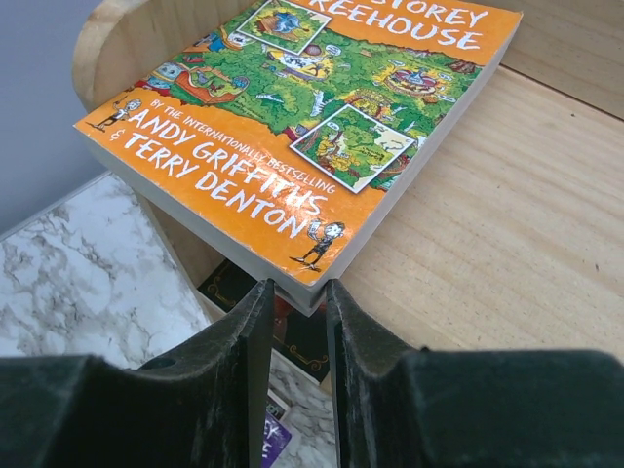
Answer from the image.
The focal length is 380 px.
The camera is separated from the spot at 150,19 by 16.7 centimeters.
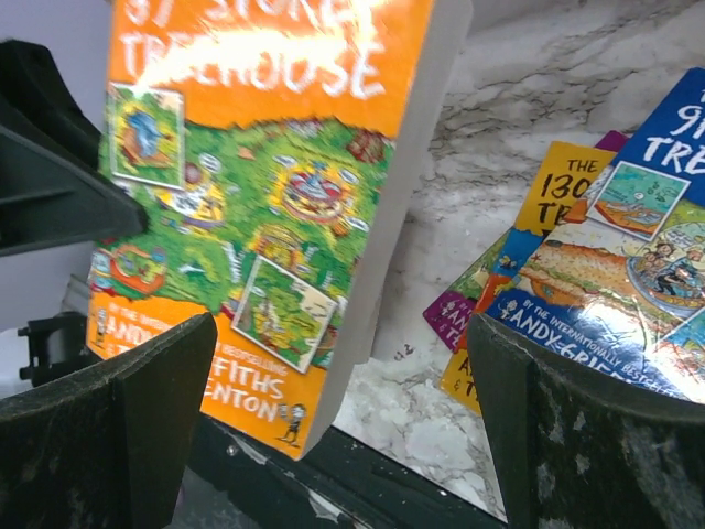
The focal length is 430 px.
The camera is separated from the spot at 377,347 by 40.0 centimeters.
